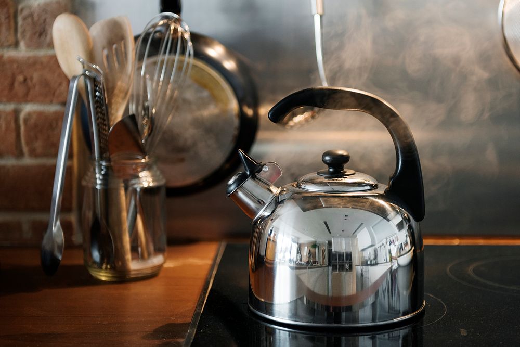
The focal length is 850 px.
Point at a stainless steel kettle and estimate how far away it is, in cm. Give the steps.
Position in the image: (335, 228)
Opposite edges: (333, 324), (339, 89)
Span in the image = √((339 - 333)² + (324 - 89)²) = 235 px
Actual span ≈ 24.1 cm
Depth = focal length · actual span / span in the image = 850 · 24.1 / 235 = 87.2 cm
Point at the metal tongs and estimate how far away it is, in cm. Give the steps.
Position in the image: (63, 155)
Opposite edges: (49, 273), (95, 66)
Span in the image = √((95 - 49)² + (273 - 66)²) = 212 px
Actual span ≈ 24.3 cm
Depth = focal length · actual span / span in the image = 850 · 24.3 / 212 = 97.4 cm
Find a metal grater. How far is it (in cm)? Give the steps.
Position in the image: (96, 110)
Opposite edges: (90, 63), (102, 158)
Span in the image = √((102 - 90)² + (158 - 63)²) = 96 px
Actual span ≈ 11.2 cm
Depth = focal length · actual span / span in the image = 850 · 11.2 / 96 = 99.2 cm
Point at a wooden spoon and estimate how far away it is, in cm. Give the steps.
Position in the image: (115, 61)
Opposite edges: (111, 18), (119, 119)
Span in the image = √((119 - 111)² + (119 - 18)²) = 101 px
Actual span ≈ 12.1 cm
Depth = focal length · actual span / span in the image = 850 · 12.1 / 101 = 101.8 cm
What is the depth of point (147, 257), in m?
1.019
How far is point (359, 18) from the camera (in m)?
1.151
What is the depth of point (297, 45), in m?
1.157
